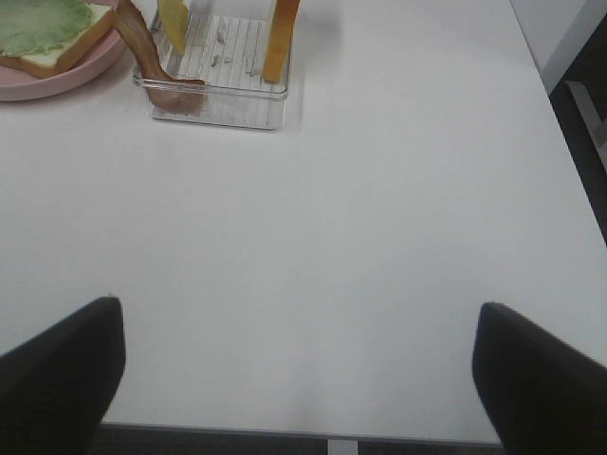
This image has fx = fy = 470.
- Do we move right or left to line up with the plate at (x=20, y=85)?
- left
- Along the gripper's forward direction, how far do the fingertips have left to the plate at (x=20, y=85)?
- 325 mm
